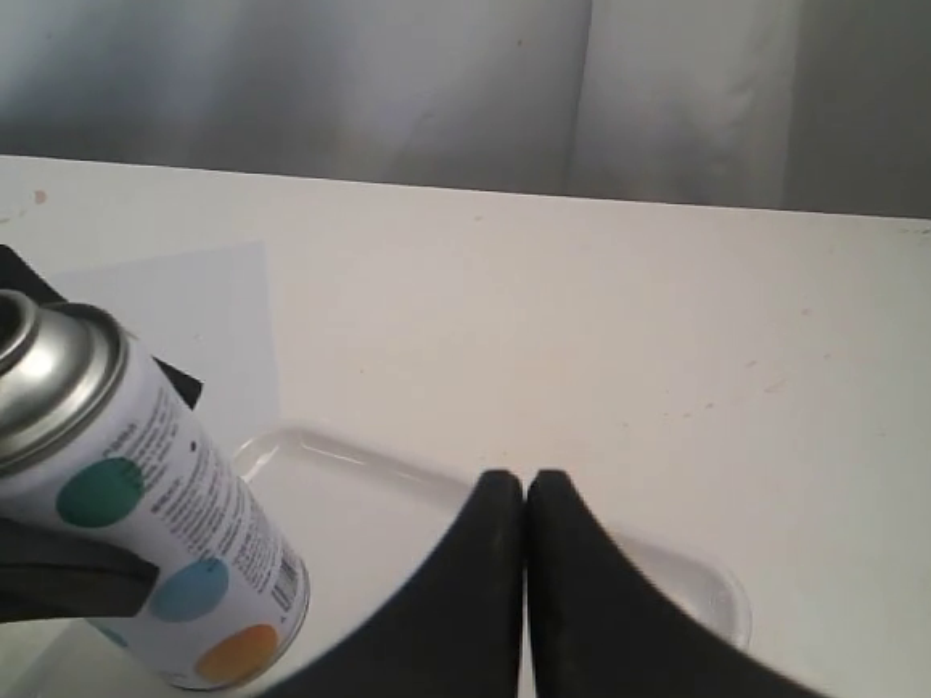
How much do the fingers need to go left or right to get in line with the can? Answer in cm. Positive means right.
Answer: -9.8
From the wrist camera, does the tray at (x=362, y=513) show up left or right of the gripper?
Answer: left
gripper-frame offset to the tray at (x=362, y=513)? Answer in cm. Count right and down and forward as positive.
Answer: (-7.1, 13.3, 23.2)
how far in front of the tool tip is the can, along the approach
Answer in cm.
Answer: 7.1
